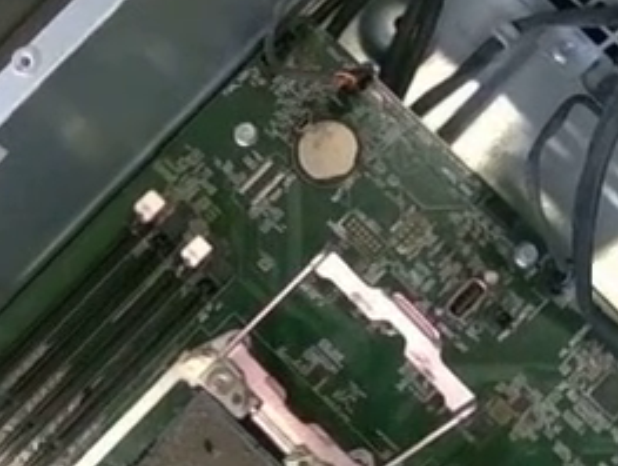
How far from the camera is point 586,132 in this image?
0.334m

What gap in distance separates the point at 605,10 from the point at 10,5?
0.205 m

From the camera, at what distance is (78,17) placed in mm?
163

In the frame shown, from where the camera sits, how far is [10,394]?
293mm

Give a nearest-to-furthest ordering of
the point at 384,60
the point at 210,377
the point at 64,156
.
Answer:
the point at 64,156, the point at 210,377, the point at 384,60

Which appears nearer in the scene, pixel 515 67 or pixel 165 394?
pixel 165 394

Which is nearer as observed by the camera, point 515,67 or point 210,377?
point 210,377

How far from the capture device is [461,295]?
0.298 metres

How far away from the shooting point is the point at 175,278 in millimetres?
301

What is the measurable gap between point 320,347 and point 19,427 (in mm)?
101

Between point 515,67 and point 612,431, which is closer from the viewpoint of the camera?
point 612,431

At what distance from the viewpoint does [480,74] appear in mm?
335

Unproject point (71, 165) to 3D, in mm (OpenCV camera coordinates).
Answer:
(-65, -18, 252)

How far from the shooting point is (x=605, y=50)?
32.7 cm

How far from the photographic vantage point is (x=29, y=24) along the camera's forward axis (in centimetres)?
16.2

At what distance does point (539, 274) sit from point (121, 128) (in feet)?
0.477

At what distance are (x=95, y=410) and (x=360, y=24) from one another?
16.2 centimetres

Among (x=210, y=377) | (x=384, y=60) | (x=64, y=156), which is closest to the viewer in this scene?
(x=64, y=156)

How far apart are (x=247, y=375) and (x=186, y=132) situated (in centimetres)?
8.3

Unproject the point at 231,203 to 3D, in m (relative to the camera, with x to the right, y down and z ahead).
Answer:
(-0.026, -0.010, 0.310)

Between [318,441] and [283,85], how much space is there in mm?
117

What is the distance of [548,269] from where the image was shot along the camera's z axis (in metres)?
0.314

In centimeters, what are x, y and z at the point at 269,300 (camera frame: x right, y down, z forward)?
(-1.4, 2.2, 30.7)
